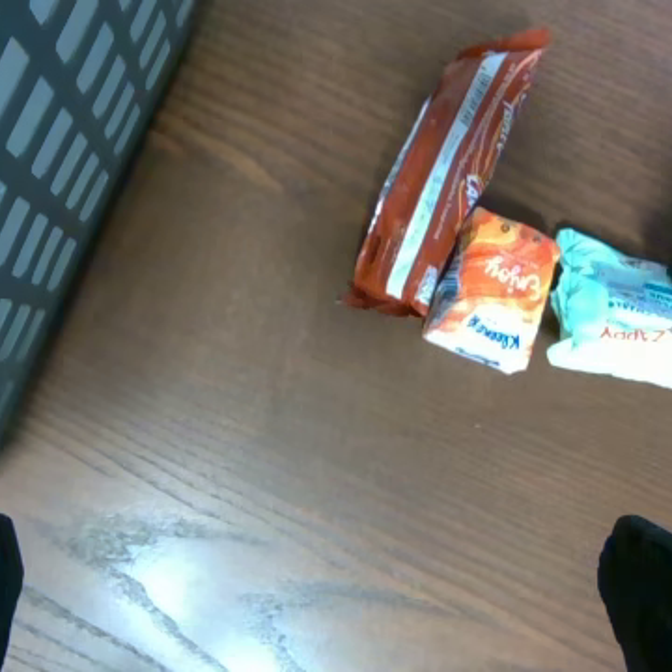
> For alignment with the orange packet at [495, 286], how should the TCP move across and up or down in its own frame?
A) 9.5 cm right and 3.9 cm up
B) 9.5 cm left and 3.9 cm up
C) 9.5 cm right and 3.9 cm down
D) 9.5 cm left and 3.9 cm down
C
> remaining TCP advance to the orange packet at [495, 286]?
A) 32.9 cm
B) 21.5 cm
B
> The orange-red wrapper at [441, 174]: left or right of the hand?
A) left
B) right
B
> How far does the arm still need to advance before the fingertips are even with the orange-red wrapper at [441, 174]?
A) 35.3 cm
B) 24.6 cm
B
